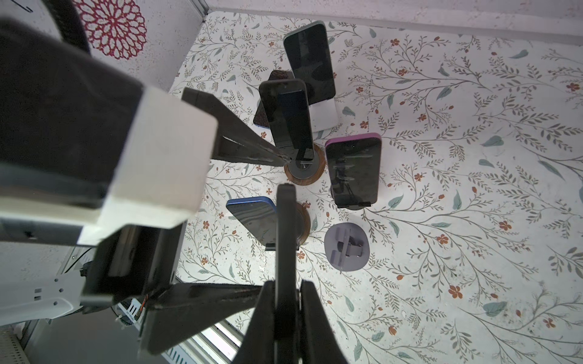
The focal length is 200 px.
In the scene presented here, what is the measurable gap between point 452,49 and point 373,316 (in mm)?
508

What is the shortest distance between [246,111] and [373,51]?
33.3cm

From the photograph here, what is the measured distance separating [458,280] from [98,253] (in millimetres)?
448

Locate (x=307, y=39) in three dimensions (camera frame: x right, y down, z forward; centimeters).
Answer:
(2.9, -20.8, 32.9)

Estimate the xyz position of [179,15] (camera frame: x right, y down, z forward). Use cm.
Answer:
(-37.2, -50.9, 68.5)

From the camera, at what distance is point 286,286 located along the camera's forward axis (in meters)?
0.07

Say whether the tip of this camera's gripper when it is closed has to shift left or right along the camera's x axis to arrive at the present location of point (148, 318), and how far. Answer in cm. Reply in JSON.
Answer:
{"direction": "left", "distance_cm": 6.9}

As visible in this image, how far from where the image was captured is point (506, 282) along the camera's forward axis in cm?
31.0

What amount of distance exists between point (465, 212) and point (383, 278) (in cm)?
17.4

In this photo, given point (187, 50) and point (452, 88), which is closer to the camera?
point (452, 88)

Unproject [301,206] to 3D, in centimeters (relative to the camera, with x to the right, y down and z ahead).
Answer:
(2.5, 5.9, 43.1)

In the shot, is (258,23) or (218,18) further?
(218,18)

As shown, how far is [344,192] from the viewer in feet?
1.09

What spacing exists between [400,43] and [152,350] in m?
0.59

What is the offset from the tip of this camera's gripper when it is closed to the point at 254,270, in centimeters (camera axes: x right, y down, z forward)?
(-7.4, 13.6, 33.9)

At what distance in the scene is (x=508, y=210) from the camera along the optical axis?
32.8 centimetres

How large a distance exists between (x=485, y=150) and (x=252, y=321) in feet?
1.53

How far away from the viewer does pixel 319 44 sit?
1.108 feet

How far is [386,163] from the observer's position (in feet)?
1.32

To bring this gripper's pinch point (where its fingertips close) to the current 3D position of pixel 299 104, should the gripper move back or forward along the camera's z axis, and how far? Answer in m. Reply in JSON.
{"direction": "forward", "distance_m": 0.208}

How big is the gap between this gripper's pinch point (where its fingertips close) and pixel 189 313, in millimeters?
57

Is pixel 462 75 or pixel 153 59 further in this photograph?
pixel 153 59

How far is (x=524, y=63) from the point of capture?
0.37 m

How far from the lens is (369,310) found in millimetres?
355

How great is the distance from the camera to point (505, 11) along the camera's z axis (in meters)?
0.39

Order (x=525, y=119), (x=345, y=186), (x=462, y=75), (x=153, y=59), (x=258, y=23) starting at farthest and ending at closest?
(x=153, y=59)
(x=258, y=23)
(x=462, y=75)
(x=525, y=119)
(x=345, y=186)

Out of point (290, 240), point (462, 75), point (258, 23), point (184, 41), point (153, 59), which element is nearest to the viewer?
point (290, 240)
